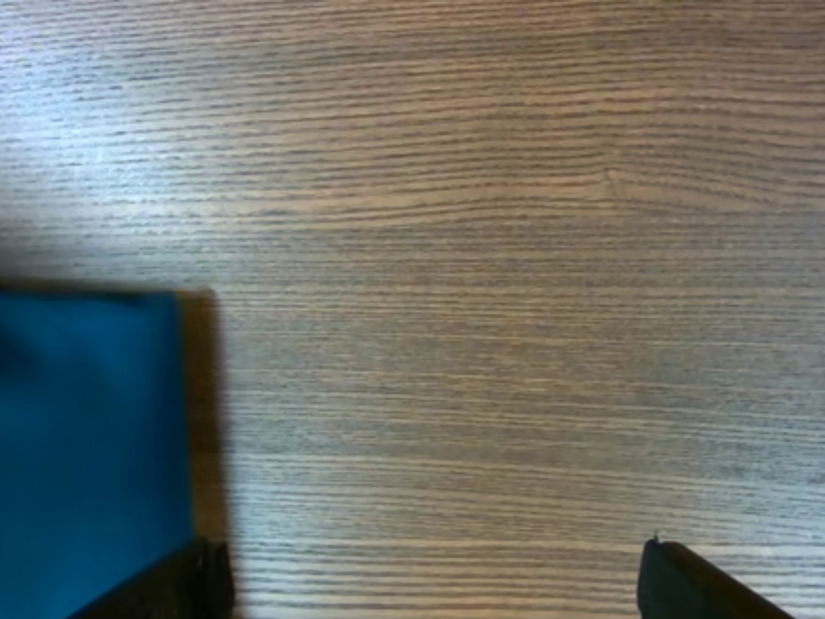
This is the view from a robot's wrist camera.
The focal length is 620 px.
What lateral correction lines the TCP up with the blue garment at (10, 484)?
0.163 metres left

How far forward until the jaws are level with the blue garment?
0.117 metres

